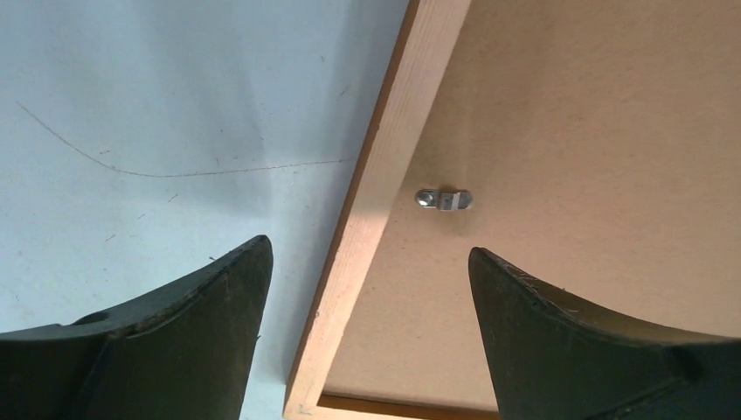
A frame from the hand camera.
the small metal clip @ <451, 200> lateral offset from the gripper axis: right 3 centimeters
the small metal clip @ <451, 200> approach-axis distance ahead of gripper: 2 centimeters
